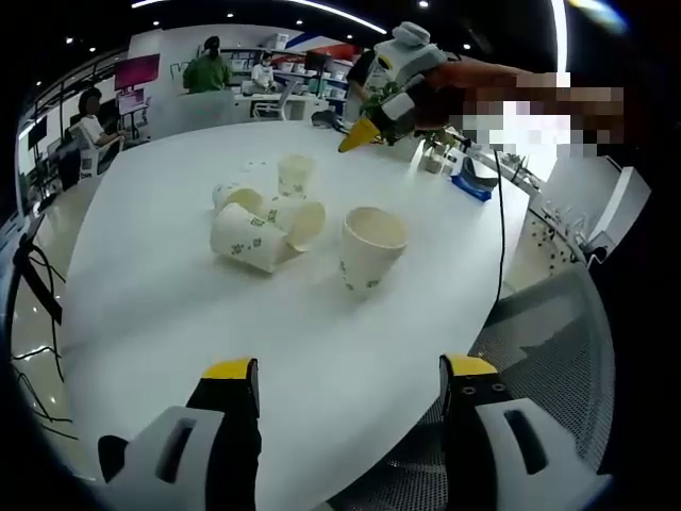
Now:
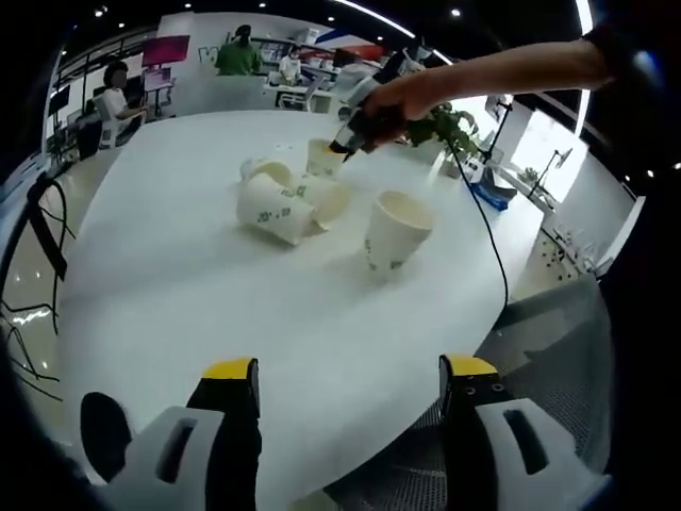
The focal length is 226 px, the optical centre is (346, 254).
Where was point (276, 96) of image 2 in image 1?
[250, 106]
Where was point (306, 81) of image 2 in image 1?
[280, 87]
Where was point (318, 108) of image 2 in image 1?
[293, 113]
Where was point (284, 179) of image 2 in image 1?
[255, 205]
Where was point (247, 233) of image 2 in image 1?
[223, 265]
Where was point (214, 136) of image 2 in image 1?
[187, 159]
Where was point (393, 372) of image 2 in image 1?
[380, 389]
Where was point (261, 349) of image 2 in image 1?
hidden
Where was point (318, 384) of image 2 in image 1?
[307, 410]
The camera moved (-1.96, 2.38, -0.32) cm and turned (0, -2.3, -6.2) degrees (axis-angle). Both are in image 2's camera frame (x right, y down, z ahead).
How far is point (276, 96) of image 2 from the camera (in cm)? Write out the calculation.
Match in image 1: (250, 106)
Lens distortion: too large to triangulate
Depth ≈ 219.6 cm
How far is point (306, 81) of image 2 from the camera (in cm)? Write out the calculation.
Match in image 1: (280, 87)
Lens distortion: too large to triangulate
Depth ≈ 339.2 cm
